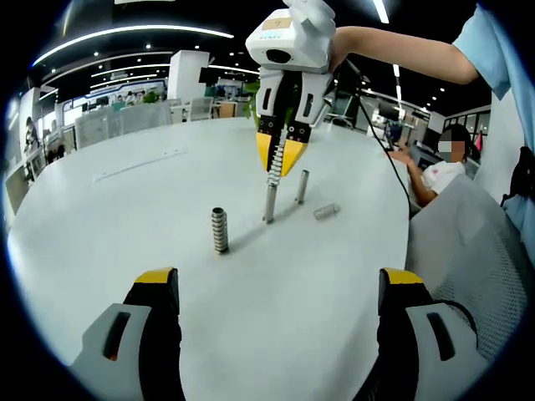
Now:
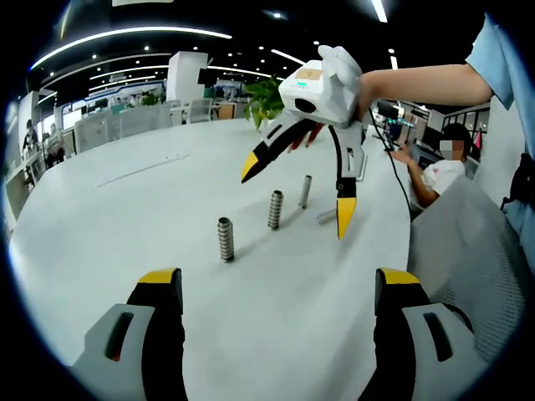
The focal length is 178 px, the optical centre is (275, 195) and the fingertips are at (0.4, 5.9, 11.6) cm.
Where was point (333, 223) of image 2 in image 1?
[330, 218]
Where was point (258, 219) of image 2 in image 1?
[254, 212]
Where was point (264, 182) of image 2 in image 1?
[262, 177]
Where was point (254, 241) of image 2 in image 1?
[249, 233]
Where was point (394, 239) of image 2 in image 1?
[392, 237]
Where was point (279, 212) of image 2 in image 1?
[274, 206]
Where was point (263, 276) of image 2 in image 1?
[258, 270]
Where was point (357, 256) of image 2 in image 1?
[356, 254]
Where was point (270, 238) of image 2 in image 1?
[266, 232]
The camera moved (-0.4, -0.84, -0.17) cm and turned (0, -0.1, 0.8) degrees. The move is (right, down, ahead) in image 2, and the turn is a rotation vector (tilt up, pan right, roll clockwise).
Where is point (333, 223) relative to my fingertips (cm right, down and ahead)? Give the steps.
In image 1: (330, 218)
Lens distortion: small
Corrected for the turn = (330, 218) rotated by (0, 0.1, -0.8) degrees = (331, 217)
Parallax in y = 217 - 223 = -6 px, too small to triangulate
Estimated depth ~ 27.1 cm
Right of the camera ~ 9.3 cm
Down from the camera ~ 4.5 cm
Offset = (right, down, depth) - fingertips = (9.3, 4.5, 27.1) - (0.4, 5.9, 11.6) = (8.9, -1.4, 15.5) cm
Would the fingertips close on that exact spot? no
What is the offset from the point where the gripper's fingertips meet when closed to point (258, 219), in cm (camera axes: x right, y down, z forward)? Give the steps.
In image 1: (254, 212)
Lens distortion: small
Corrected for the turn = (254, 212) rotated by (0, 0.1, -0.8) degrees = (255, 212)
Parallax in y = 212 - 219 = -7 px, too small to triangulate
Estimated depth ~ 26.1 cm
Right of the camera = (x - centre x) * depth / focal length = (258 - 275) * 26.1 / 178 = -2.5 cm
Down from the camera = (y - centre y) * depth / focal length = (219 - 195) * 26.1 / 178 = 3.5 cm
Offset = (right, down, depth) - fingertips = (-2.5, 3.5, 26.1) - (0.4, 5.9, 11.6) = (-2.9, -2.4, 14.5) cm
Would the fingertips close on that exact spot? no
